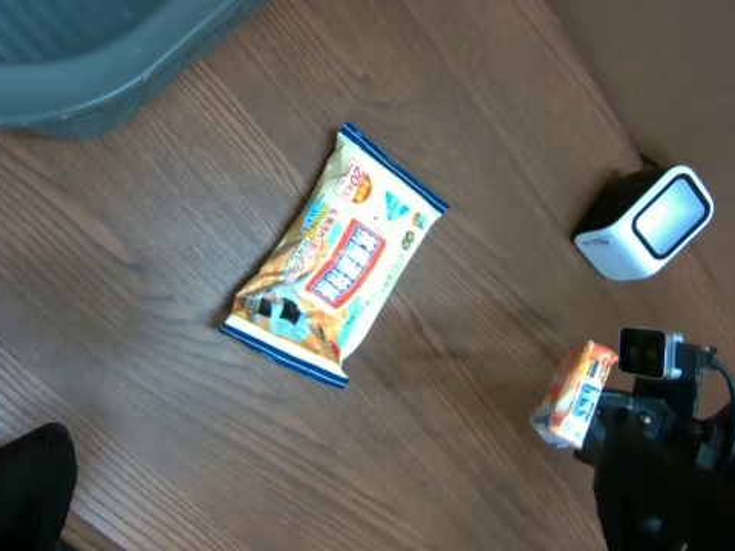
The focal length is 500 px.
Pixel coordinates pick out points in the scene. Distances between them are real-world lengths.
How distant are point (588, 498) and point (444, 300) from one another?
1.124ft

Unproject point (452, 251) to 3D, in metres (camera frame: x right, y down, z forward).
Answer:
(0.091, -0.026, 0.549)

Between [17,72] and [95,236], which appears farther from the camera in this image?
[95,236]

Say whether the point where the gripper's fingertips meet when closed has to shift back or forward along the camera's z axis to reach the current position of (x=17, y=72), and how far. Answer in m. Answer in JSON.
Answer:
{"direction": "forward", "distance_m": 0.173}

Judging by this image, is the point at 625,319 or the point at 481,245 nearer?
the point at 481,245

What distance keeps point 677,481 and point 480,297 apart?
498mm

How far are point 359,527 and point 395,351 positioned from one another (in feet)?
0.604

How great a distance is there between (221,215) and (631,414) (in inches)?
14.53

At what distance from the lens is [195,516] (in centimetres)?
43.5

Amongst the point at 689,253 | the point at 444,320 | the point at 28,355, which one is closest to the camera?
the point at 28,355

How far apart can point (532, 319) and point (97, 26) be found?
531 millimetres

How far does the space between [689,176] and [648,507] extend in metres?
0.603

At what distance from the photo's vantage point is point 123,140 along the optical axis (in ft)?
1.310

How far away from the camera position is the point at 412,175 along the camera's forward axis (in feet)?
1.724

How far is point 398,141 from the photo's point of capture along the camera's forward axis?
516mm

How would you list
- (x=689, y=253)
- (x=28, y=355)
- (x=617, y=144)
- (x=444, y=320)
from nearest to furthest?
(x=28, y=355), (x=444, y=320), (x=617, y=144), (x=689, y=253)

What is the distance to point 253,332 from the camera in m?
0.418

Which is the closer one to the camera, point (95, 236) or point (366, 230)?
point (95, 236)

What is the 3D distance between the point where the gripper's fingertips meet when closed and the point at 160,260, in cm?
36.6

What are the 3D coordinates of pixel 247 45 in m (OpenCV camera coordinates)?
(-0.110, -0.209, 0.443)

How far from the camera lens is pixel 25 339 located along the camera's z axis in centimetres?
37.2

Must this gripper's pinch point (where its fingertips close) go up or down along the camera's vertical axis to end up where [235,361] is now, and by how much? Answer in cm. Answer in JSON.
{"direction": "down", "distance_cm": 4.5}

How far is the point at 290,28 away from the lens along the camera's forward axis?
0.460m

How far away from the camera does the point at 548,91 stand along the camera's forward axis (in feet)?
1.976

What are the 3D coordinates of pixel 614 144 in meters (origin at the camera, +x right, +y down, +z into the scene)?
(0.311, -0.166, 0.654)

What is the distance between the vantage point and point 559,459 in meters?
0.629

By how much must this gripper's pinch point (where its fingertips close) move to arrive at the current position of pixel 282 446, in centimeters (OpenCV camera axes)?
(-7.3, 12.9, 37.4)
